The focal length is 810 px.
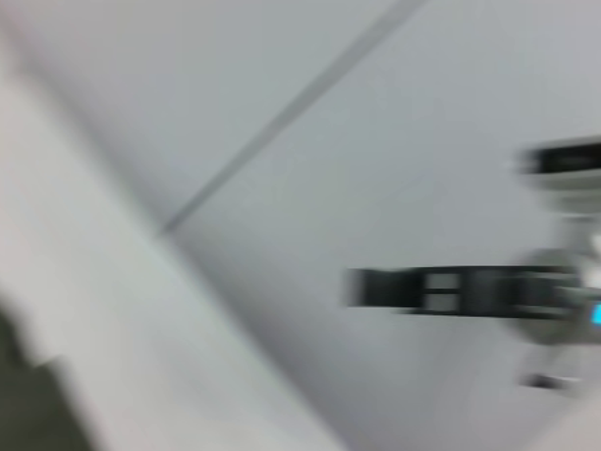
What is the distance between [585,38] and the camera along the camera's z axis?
71.9 centimetres

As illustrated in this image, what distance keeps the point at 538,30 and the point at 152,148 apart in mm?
365

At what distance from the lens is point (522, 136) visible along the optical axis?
0.74 metres

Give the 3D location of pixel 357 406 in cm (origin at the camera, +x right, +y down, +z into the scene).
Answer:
(5.4, 17.3, 78.7)

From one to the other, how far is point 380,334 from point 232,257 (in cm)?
15.9

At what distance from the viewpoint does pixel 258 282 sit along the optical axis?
78.7cm

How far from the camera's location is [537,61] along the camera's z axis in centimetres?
72.7

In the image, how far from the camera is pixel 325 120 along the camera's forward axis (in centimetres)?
76.0

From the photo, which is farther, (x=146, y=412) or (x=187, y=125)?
(x=187, y=125)

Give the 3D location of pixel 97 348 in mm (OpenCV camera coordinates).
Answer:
(-125, 76, 498)

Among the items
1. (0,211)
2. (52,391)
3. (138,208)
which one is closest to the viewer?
(52,391)

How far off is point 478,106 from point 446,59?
51 mm

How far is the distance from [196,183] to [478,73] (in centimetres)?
27.7

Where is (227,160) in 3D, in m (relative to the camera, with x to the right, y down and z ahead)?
(-0.070, -0.062, 0.777)

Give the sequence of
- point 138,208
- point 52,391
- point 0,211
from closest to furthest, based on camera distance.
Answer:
point 52,391, point 0,211, point 138,208

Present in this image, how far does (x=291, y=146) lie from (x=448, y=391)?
272 mm

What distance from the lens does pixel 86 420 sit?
435 mm

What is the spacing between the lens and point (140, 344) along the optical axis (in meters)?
0.55

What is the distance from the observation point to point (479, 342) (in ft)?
2.52

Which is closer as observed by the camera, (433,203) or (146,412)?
(146,412)

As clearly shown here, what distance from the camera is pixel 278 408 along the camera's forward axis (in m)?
0.67

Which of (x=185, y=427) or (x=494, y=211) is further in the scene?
(x=494, y=211)

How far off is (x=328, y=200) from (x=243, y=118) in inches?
4.38
